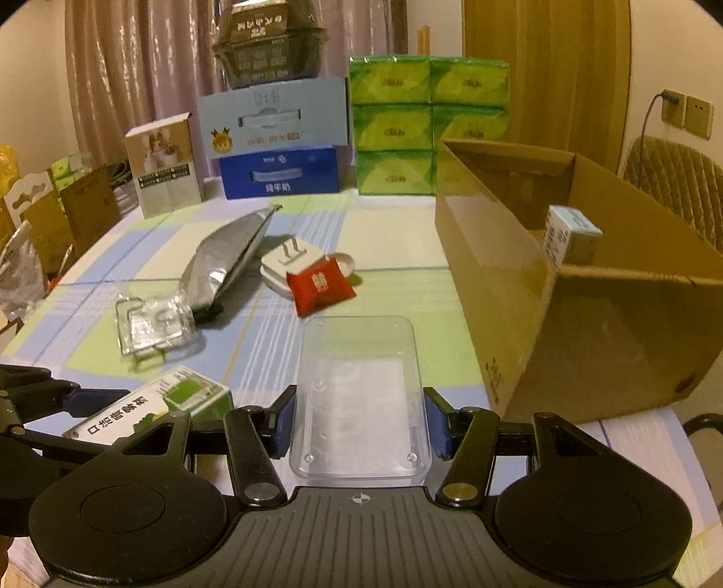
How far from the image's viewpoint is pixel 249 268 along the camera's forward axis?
1.297 ft

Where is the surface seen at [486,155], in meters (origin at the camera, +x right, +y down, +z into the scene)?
(0.163, -0.205, 0.384)

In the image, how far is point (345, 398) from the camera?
132 mm

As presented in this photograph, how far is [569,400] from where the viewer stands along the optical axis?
0.596 feet

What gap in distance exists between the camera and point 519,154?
14.81 inches

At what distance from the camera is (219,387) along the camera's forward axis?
0.21m

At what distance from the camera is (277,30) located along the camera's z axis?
390 mm

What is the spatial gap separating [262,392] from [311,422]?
139 millimetres

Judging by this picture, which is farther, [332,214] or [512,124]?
[512,124]

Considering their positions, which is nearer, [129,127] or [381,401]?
[381,401]

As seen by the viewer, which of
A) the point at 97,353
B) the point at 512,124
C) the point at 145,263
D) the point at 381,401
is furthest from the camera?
the point at 512,124

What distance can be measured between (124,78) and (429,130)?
165.6 centimetres

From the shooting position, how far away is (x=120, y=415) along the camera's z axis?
159mm

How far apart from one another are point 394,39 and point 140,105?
1.22 m

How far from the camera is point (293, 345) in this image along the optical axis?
28.9 centimetres

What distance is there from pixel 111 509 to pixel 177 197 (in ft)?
2.19

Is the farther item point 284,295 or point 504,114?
point 504,114

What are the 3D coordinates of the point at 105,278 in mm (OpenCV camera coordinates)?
(-385, -52, 401)

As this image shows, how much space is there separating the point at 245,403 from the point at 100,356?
19.4 cm

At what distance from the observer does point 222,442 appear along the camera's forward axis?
80mm

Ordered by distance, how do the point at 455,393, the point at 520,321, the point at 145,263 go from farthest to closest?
the point at 145,263, the point at 455,393, the point at 520,321

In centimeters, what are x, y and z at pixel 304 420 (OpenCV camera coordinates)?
(-2.1, 4.0, 12.1)

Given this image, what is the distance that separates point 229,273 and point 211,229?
22.1 centimetres
